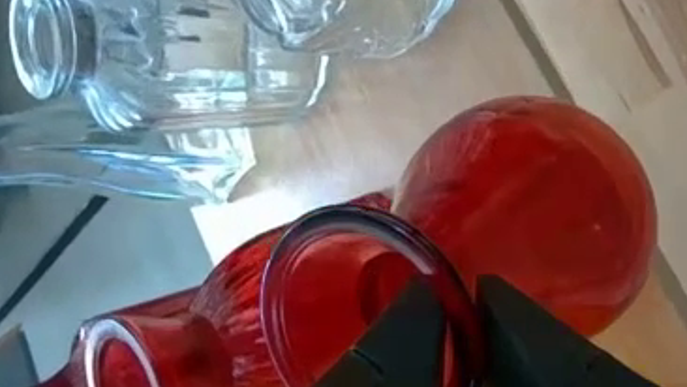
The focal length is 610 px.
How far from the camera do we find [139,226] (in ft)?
8.414

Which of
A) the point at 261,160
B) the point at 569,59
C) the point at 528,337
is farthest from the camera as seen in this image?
the point at 569,59

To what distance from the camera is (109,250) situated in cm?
277.5

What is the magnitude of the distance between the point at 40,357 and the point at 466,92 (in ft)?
12.591

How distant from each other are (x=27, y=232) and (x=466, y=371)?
12.218ft

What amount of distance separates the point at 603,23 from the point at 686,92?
56mm

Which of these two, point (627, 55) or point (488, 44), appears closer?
point (488, 44)

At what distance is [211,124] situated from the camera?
0.744 feet

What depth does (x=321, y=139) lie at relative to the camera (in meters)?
0.247

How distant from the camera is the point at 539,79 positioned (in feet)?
0.589

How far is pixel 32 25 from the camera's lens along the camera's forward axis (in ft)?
0.620

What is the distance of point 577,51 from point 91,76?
0.239 meters

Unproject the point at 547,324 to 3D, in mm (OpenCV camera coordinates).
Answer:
(28, 18, 81)

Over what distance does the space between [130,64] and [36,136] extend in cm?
6.2

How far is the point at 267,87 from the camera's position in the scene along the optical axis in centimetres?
22.5

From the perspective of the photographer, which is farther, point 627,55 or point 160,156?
point 627,55

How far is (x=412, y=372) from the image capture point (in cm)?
6.8

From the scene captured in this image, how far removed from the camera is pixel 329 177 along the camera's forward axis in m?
0.247

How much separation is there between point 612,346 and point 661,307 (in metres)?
0.020

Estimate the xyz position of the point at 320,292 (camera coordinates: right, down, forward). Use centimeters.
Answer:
(-0.4, 1.9, 11.6)

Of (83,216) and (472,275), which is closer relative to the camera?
(472,275)

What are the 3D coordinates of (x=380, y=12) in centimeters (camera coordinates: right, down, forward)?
(1.2, -5.7, 19.3)

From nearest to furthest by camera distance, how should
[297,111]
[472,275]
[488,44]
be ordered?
1. [472,275]
2. [488,44]
3. [297,111]
